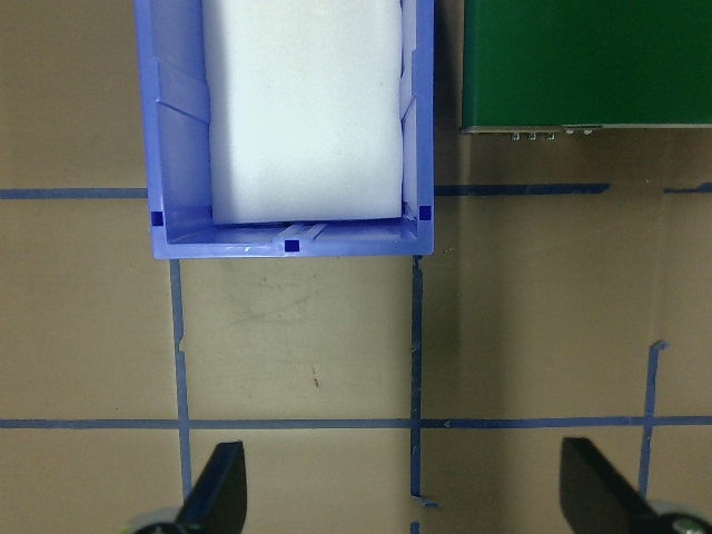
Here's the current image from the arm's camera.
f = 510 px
[request] Give me the depth of the spot at pixel (639, 325).
[reply] ~50.5 cm
[request] Which is closer: the spot at pixel (269, 264), the spot at pixel (540, 128)?
[reply] The spot at pixel (540, 128)
[request] distance from camera to the spot at pixel (334, 29)?
[reply] ~40.5 cm
[request] depth from camera for the spot at pixel (267, 347)
[reply] ~52.0 cm
[request] Depth estimate for the spot at pixel (316, 346), please.
[reply] ~51.8 cm
[request] What is the distance between the camera and the spot at pixel (535, 174)?
[reply] ~48.5 cm
[request] Based on this photo, what's the distance between the spot at pixel (540, 128) and the spot at pixel (316, 346)?
[reply] ~28.8 cm
